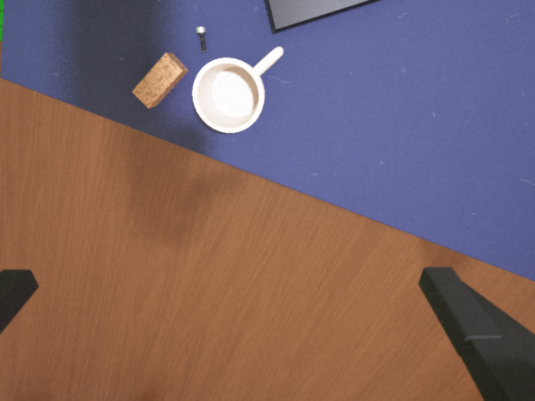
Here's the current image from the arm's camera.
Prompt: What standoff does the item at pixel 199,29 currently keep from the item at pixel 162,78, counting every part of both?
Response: 0.028 m

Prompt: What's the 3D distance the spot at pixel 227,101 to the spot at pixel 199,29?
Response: 0.084 m

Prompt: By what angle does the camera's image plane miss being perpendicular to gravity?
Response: 23 degrees

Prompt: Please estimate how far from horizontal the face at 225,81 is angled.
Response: 0 degrees

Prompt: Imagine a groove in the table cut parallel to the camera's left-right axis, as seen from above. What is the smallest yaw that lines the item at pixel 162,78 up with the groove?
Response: 42 degrees

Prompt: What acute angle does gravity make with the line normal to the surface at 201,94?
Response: 88 degrees

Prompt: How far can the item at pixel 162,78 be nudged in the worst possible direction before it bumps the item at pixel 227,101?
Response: 0.026 m

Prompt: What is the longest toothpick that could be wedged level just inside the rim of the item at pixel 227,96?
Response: 0.067 m

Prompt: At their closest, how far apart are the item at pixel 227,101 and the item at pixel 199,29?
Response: 0.023 m

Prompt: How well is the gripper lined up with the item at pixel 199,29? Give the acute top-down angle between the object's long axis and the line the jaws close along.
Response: 84 degrees

